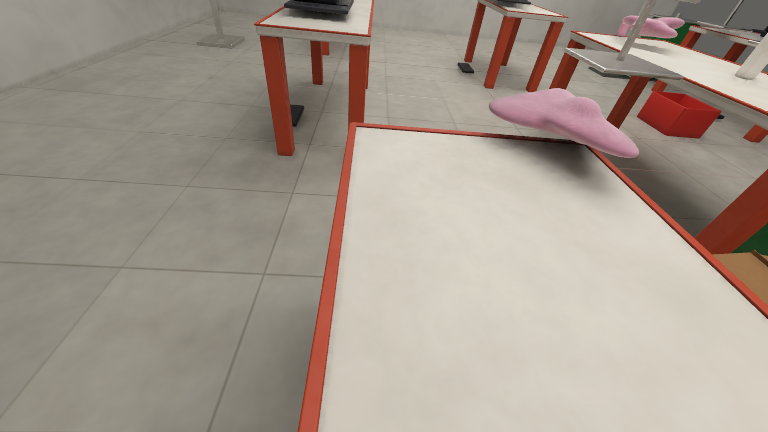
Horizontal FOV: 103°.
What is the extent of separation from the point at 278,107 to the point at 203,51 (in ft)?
9.102

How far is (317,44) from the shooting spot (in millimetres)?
2985

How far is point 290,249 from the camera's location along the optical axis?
1.485m

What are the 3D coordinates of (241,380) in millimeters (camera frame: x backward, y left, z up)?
(-1030, 479, -553)

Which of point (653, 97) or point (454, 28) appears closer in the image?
point (653, 97)

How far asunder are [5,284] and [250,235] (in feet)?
2.975

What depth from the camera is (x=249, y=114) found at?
100.65 inches

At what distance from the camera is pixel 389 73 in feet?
12.358

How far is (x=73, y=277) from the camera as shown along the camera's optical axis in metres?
1.264

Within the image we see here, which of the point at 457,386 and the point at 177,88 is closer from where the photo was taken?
the point at 457,386

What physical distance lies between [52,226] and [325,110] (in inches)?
76.66

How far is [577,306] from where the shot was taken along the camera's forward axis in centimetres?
43.0

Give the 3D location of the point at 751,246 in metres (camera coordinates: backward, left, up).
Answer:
(-1.482, -1.777, -0.147)

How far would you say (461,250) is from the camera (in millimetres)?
492

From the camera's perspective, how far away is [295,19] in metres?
1.796

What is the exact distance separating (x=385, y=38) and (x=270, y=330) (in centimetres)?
537.7

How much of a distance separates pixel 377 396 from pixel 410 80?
378.2 cm

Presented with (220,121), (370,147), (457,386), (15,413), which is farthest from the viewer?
(220,121)

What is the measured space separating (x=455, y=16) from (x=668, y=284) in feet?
22.088

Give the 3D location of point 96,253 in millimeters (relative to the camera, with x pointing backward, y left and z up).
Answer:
(-1364, 1279, -167)

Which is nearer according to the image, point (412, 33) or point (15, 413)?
point (15, 413)

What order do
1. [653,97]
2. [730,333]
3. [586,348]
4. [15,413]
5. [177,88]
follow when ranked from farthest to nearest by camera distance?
[653,97] > [177,88] > [15,413] > [730,333] > [586,348]

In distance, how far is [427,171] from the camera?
0.663m
